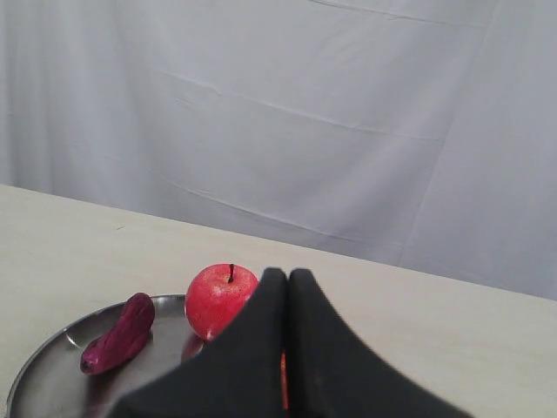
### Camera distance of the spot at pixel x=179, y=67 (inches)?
41in

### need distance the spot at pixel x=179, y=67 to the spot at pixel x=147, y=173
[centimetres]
29cm

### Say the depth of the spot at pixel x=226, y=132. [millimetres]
1077mm

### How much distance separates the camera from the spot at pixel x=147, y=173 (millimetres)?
1141mm

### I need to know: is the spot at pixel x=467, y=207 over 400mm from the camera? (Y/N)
Y

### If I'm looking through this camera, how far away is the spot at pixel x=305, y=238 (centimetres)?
112cm

